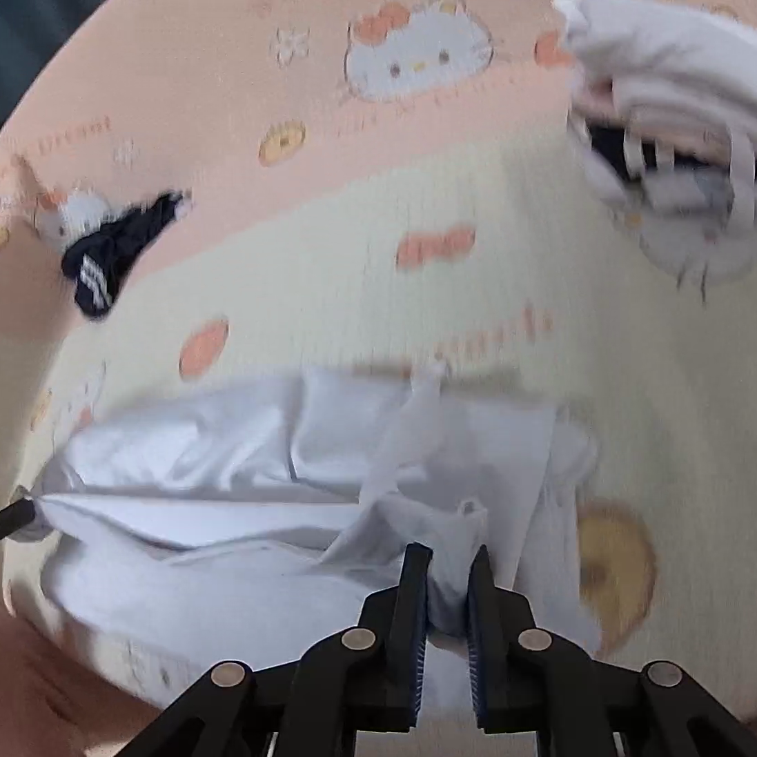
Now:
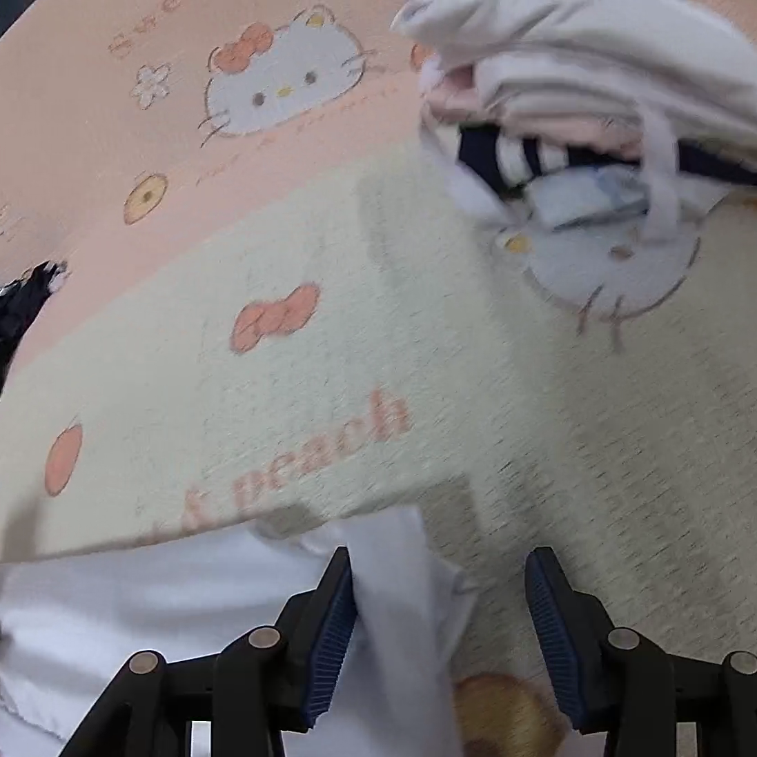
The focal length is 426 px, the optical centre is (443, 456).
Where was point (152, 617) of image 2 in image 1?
hidden
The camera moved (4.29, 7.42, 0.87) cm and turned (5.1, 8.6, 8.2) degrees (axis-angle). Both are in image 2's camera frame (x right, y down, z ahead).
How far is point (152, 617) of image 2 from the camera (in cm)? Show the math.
In image 1: hidden, so can't triangulate
Estimated depth ≈ 12.5 cm
